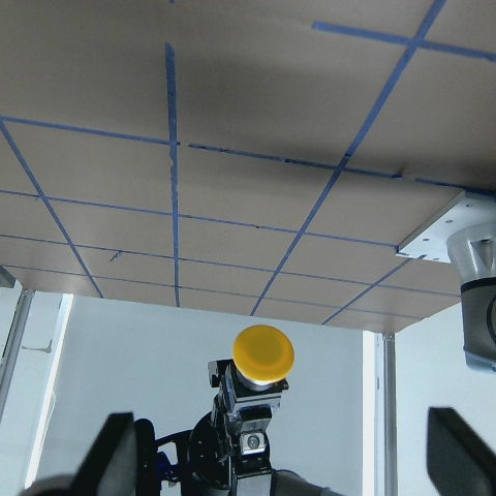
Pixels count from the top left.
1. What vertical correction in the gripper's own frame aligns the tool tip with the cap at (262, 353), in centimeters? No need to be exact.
5 cm down.
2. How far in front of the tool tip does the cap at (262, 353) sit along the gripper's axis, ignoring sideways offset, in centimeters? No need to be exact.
20 cm forward.
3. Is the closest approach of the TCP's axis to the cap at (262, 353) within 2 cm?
no
